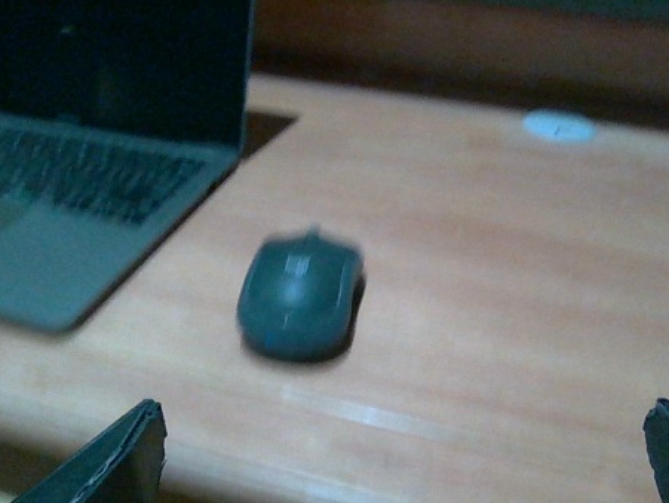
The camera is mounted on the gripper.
(1) depth of the small flat white disc seen at (559, 125)
Tell me briefly.
Solution: I'd estimate 611 mm.
(2) Please report the distance between the lens and the mouse seen at (303, 300). Tell me briefly.
Solution: 291 mm or so.
(3) I wonder if the spot at (316, 410) is further away from the camera than the spot at (104, 478). Yes or no?
Solution: Yes
(4) How far is the small flat white disc seen at (559, 125) to the mouse seen at (303, 300)? Tell me briefly.
Solution: About 433 mm apart.
(5) Taking 700 mm as the threshold, is the spot at (245, 296) beyond it from the camera? Yes or no?
Solution: No
(6) How much greater is the camera distance to the spot at (604, 214) than to the spot at (289, 355)? Tell me briefly.
Solution: Something like 155 mm.
